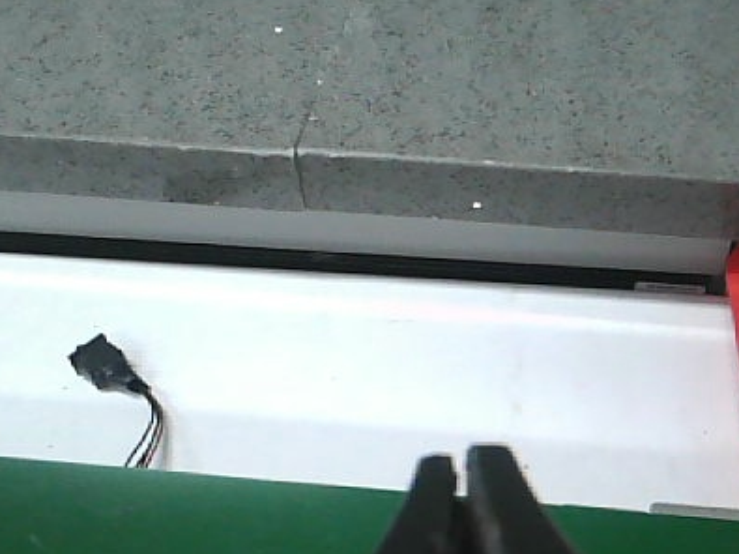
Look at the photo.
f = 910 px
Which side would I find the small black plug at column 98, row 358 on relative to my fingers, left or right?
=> Left, no doubt.
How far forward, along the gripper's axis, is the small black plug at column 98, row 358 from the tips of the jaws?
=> 13.0 in in the pointing direction.
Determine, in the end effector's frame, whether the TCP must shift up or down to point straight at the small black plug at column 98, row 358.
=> The gripper should go down.
